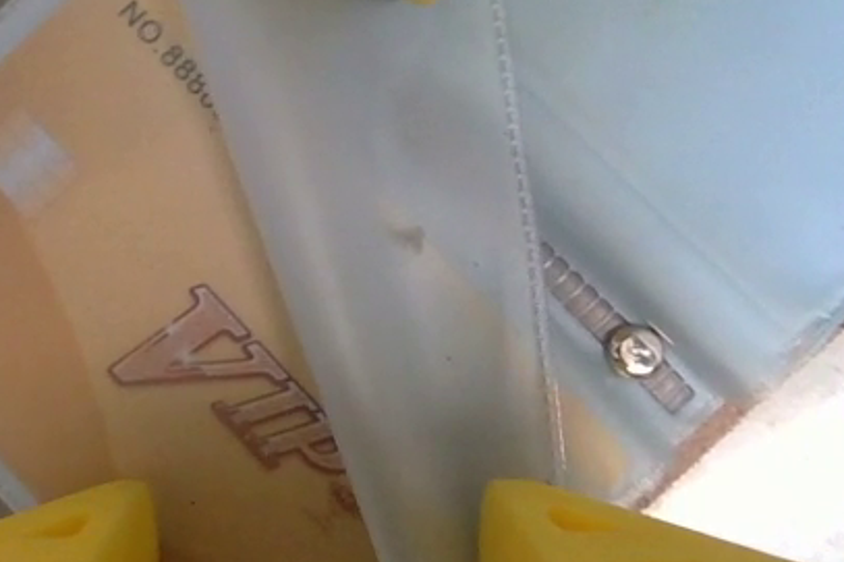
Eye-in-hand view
Prompt: which direction should the gripper slide sideways so it gets farther from the small metal screw fitting at <643, 351>?
(a) right
(b) left
Response: (b)

Prompt: Which direction, right or left, gets the small metal screw fitting at <643, 351> over to the yellow-orange card at <34, 264>?
(a) right
(b) left
Response: (b)

Prompt: Considering only the image's vertical axis, to reach the yellow-orange card at <34, 264>, which way does the small metal screw fitting at <643, 351> need to move?
(a) down
(b) up
Response: (b)

